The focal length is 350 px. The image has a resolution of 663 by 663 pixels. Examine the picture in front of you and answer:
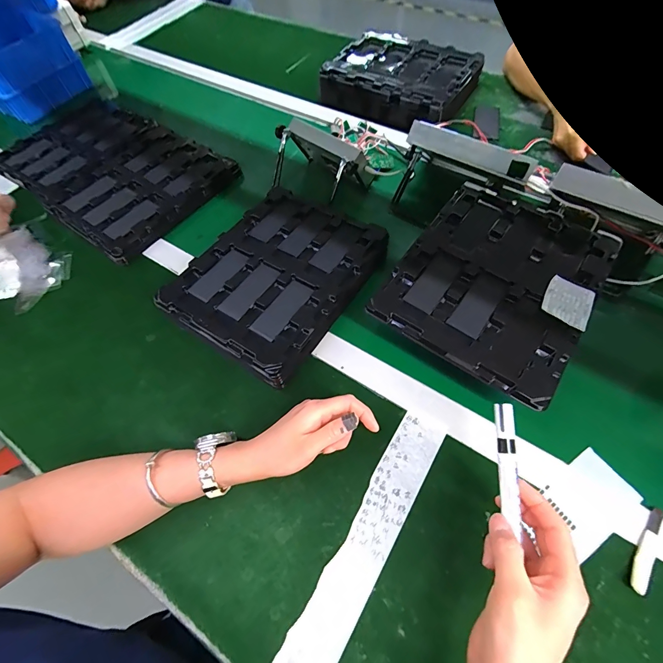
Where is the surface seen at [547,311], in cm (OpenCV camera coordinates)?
(24.8, -2.4, 39.8)

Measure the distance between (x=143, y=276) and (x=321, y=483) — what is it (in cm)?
40.4

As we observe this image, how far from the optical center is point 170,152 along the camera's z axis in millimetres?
664

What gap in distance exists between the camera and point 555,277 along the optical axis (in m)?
0.413

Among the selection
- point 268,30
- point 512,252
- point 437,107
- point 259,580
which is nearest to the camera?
point 259,580

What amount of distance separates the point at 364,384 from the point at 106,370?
13.54 inches

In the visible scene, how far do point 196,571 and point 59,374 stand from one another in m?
0.314

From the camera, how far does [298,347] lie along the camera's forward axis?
42.6 cm

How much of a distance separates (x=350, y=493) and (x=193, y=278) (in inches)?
13.84

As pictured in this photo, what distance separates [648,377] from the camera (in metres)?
0.478

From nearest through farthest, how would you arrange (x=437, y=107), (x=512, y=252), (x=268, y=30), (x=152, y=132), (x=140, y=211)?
1. (x=512, y=252)
2. (x=140, y=211)
3. (x=437, y=107)
4. (x=152, y=132)
5. (x=268, y=30)

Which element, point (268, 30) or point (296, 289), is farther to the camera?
point (268, 30)

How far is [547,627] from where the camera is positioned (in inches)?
9.22

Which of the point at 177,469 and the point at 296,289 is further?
the point at 296,289

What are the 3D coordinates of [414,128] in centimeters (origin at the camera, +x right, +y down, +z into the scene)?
(12.7, -31.0, 52.8)

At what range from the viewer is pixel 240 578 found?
34.4 cm

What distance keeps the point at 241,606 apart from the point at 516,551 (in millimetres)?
258

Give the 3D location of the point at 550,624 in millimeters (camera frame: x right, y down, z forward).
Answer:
(149, 199, 235)

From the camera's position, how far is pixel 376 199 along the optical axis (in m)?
0.595

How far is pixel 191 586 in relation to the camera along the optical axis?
0.346 metres

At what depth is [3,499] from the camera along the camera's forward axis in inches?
12.37

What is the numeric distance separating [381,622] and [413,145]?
62.7cm

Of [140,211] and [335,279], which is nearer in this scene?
[335,279]
